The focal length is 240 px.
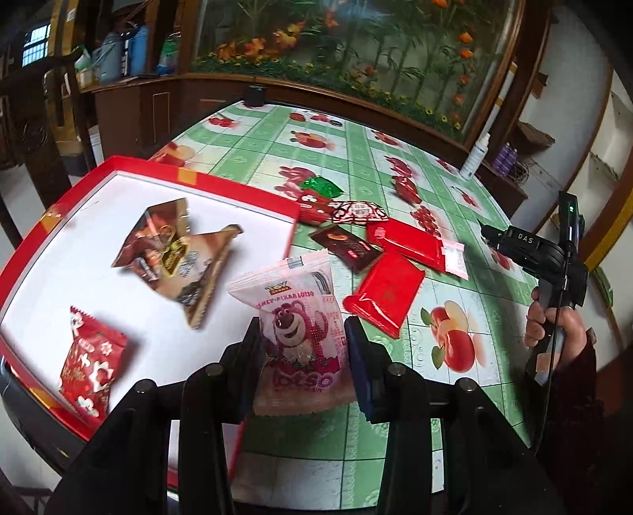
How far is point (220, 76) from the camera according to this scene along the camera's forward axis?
3.228ft

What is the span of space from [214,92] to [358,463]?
152.0cm

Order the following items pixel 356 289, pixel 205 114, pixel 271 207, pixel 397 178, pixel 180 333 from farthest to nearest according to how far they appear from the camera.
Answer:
pixel 205 114
pixel 397 178
pixel 271 207
pixel 356 289
pixel 180 333

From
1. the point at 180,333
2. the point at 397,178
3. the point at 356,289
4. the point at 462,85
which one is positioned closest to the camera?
the point at 180,333

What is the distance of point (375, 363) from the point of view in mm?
82

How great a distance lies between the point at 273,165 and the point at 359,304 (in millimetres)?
252

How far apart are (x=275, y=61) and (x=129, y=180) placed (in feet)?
4.000

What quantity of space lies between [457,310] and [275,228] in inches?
9.13

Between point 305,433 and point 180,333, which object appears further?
point 180,333

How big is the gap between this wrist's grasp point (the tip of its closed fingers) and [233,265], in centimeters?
10.6

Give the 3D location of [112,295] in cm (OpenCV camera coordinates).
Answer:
(-15.6, 2.9, 15.3)

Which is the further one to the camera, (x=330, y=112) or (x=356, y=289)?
(x=330, y=112)

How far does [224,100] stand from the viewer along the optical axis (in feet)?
3.584

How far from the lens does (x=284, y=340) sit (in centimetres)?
10.6

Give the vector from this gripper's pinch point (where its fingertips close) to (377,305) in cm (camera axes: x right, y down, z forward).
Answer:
(6.5, 0.5, 7.5)

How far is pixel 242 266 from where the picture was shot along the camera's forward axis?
212mm

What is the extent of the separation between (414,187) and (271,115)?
0.389 metres

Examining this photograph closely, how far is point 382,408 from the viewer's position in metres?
0.065

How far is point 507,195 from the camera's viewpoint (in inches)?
46.79

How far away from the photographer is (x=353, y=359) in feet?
0.308

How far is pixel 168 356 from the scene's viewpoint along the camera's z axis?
14.2 cm

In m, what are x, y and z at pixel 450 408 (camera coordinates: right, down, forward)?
(0.050, 0.051, 0.061)

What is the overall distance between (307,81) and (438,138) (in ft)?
2.701

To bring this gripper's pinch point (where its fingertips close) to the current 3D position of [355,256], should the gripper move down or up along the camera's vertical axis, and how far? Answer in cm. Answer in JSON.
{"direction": "up", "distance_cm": 3.8}

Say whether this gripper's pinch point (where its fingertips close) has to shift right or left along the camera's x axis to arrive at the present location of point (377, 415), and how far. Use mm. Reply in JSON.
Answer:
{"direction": "right", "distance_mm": 24}

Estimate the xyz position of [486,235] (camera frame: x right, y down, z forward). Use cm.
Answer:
(25.4, -3.4, 26.9)

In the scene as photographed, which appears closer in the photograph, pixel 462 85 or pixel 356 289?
pixel 356 289
